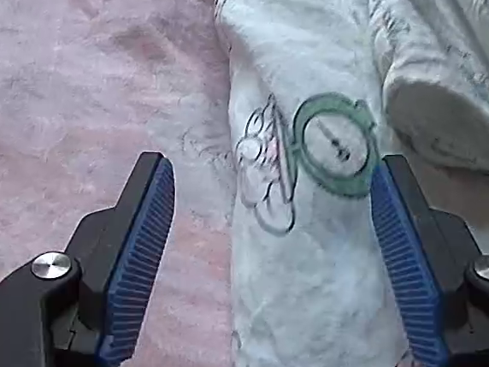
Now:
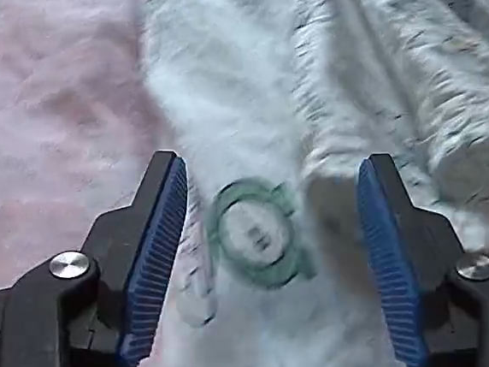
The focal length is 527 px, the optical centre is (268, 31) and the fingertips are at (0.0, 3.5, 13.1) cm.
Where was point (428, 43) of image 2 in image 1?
out of view
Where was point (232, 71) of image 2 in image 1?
[308, 0]
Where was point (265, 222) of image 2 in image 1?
[345, 135]
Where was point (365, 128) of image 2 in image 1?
[438, 51]
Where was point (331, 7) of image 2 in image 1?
out of view
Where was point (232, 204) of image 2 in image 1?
[313, 117]
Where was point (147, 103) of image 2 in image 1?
[220, 38]
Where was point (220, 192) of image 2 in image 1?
[300, 106]
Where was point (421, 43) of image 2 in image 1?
out of view
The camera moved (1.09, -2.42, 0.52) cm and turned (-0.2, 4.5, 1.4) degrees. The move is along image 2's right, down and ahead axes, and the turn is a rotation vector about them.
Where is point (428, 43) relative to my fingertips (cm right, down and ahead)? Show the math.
In image 1: out of view, so can't triangulate
Depth ≈ 18.9 cm
Right of the camera ≈ 5.9 cm
Down from the camera ≈ 0.4 cm
Offset = (right, down, depth) − fingertips = (5.9, 0.4, 18.9) − (0.0, 3.5, 13.1) = (5.9, -3.1, 5.8) cm
Would the fingertips close on that exact spot? no
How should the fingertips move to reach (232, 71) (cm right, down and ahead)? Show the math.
In image 1: (308, 0)
Lens distortion: small
With the camera's turn undone = (308, 0) rotated by (0.2, -4.5, -1.4) degrees = (266, -2)
Parallax in y = -2 − 71 = -73 px
Pixels from centre = -2 − 31 = -33 px
Depth = (focal length × move down − pixels from centre × move ahead) ÷ parallax = (527 × (-2.42) − (-33) × 0.52) ÷ (-73) = (-1275.34 − (-17.16)) ÷ (-73) = -1258.18 ÷ (-73) = 17.2 cm
Right of the camera = (x − centre x) × depth ÷ focal length = (232 − 268) × 17.2 ÷ 527 = -1.2 cm
Down from the camera = (y − centre y) × depth ÷ focal length = (71 − 31) × 17.2 ÷ 527 = 1.3 cm
Offset = (right, down, depth) − fingertips = (-1.2, 1.3, 17.2) − (0.0, 3.5, 13.1) = (-1.2, -2.2, 4.1) cm
Would the fingertips close on that exact spot? no
